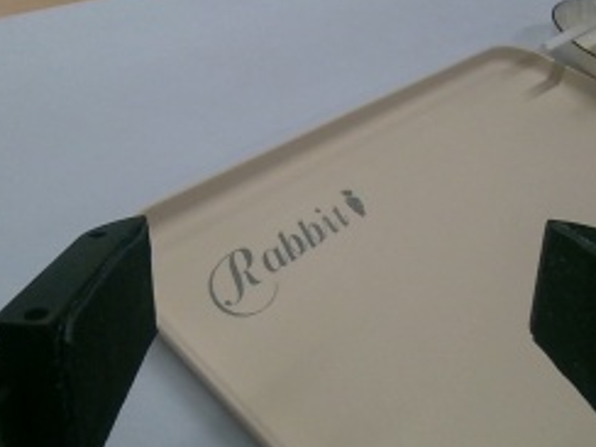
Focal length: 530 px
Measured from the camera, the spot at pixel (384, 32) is 452 mm away.
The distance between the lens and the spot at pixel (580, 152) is 351 mm.
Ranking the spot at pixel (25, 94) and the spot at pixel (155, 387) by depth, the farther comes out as the spot at pixel (25, 94).
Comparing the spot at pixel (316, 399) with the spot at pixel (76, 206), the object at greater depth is the spot at pixel (76, 206).
